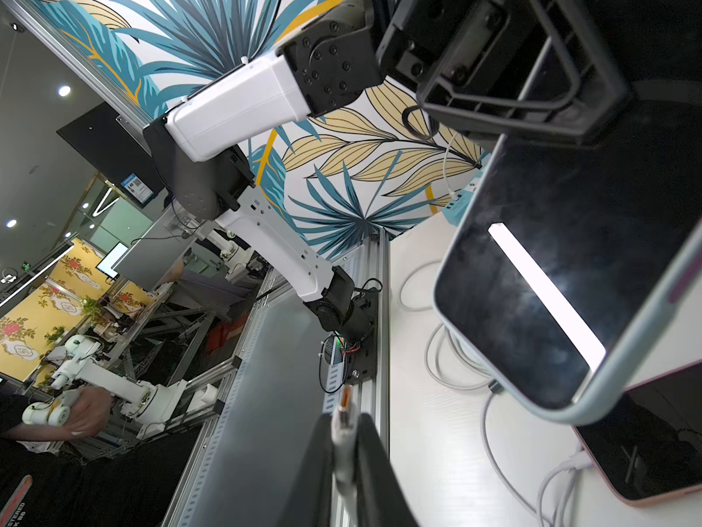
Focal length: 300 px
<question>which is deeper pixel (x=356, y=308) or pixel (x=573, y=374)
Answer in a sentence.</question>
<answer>When pixel (x=356, y=308) and pixel (x=573, y=374) are compared by camera distance, the farther is pixel (x=356, y=308).</answer>
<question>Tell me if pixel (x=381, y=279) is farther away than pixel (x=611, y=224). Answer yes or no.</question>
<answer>yes</answer>
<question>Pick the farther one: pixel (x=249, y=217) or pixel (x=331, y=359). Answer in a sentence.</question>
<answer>Between pixel (x=249, y=217) and pixel (x=331, y=359), the object deeper in the scene is pixel (x=331, y=359).</answer>
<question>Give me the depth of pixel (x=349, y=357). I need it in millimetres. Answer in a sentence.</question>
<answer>Measured from the camera, pixel (x=349, y=357) is 568 mm away.</answer>
